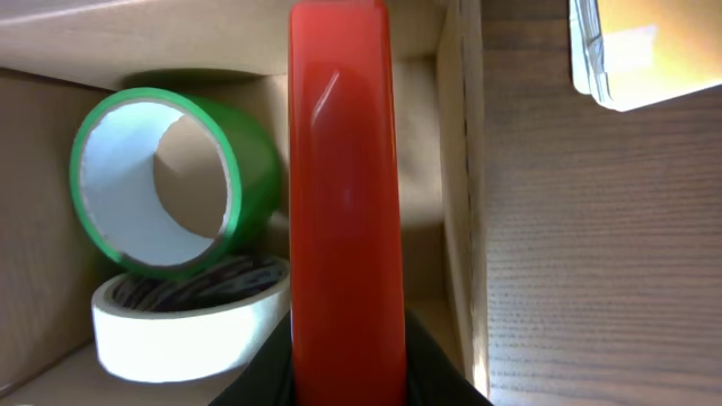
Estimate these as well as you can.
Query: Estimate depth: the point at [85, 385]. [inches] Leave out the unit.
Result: 5.9
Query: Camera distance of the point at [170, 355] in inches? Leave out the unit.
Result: 5.3
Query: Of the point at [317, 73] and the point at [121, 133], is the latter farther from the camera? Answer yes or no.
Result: Yes.
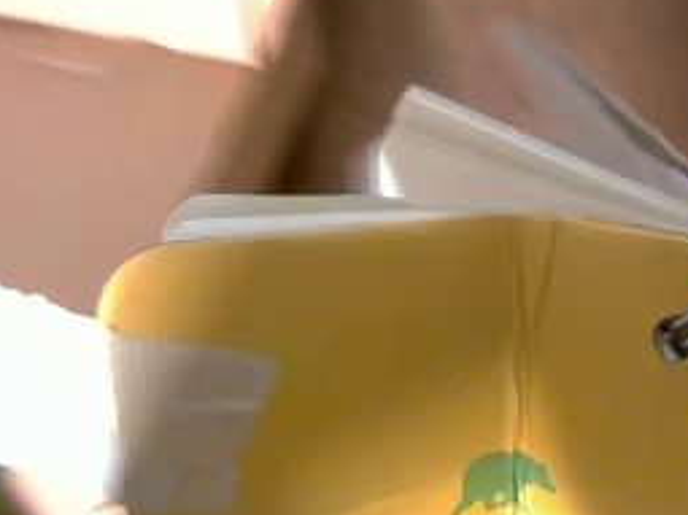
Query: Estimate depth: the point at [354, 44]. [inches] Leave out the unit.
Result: 10.9
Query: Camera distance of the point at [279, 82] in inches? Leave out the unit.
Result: 10.4
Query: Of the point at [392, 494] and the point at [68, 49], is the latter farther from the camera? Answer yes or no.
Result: Yes.
